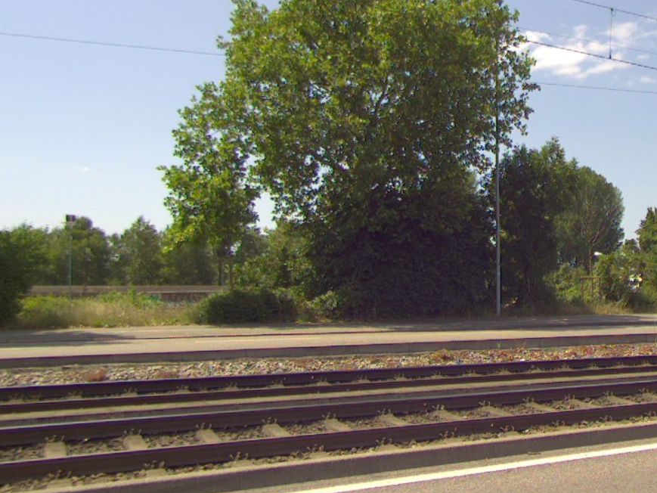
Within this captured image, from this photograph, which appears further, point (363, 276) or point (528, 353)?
point (363, 276)

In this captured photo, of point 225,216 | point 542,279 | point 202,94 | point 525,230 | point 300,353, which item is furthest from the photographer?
point 542,279

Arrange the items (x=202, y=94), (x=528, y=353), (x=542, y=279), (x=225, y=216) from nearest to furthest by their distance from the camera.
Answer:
(x=528, y=353)
(x=225, y=216)
(x=202, y=94)
(x=542, y=279)

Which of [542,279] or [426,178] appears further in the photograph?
[542,279]

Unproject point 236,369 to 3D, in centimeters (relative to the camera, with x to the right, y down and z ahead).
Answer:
(-136, 181, 1177)

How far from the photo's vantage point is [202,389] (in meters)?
9.51

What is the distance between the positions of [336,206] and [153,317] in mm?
9220

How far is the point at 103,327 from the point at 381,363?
11.9 metres

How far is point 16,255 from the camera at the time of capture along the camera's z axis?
24346 millimetres

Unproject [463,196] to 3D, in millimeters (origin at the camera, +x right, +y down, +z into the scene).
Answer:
(5101, -1836, 27880)

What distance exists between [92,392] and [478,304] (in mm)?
23019

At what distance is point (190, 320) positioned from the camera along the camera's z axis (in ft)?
80.5

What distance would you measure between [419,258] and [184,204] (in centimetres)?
887

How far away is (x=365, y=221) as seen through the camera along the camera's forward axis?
27.9m

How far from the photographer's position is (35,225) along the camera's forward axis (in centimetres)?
2494

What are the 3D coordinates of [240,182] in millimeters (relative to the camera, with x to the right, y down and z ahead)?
(-2810, -2048, 25872)

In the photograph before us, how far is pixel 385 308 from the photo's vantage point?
2837 centimetres

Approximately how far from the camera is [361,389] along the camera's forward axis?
30.4ft

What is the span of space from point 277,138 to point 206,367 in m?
16.3

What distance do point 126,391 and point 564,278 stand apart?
33.5 m

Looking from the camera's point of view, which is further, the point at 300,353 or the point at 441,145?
the point at 441,145

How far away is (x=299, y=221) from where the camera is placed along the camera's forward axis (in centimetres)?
3055

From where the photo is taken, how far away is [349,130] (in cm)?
2514
